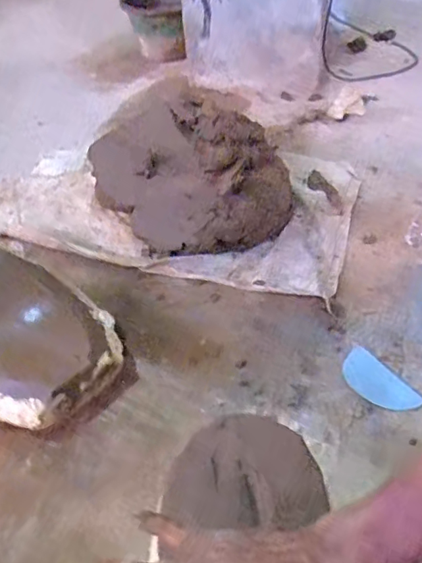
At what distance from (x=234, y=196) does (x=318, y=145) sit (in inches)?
16.71

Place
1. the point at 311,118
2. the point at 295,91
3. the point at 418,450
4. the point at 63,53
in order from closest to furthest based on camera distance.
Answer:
the point at 418,450 → the point at 311,118 → the point at 295,91 → the point at 63,53

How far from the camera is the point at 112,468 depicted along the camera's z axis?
58.2 centimetres

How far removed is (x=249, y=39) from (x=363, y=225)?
72.9 centimetres

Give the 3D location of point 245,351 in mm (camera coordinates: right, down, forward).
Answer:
(49, 99, 705)

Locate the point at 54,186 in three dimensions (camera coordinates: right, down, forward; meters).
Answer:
(-0.334, -0.203, 1.091)

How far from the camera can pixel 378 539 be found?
1.149 feet

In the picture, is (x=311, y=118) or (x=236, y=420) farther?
(x=311, y=118)

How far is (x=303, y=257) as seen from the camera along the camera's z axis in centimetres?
83.4

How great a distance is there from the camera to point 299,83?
1406mm

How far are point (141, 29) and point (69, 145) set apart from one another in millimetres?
650

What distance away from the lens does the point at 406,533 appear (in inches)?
13.67

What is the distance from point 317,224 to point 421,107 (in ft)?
1.945

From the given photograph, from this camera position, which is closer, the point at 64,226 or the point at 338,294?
the point at 338,294

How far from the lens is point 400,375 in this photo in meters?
0.663

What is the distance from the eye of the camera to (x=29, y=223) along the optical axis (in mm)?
976

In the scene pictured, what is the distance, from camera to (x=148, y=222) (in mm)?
897

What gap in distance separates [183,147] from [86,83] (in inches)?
33.78

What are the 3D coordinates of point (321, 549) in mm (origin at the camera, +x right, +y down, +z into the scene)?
(80, 194, 362)

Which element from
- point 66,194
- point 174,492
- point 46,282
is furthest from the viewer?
point 66,194

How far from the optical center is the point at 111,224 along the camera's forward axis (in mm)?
963

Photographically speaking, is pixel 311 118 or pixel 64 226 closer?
pixel 64 226

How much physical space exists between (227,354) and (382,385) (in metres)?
0.209
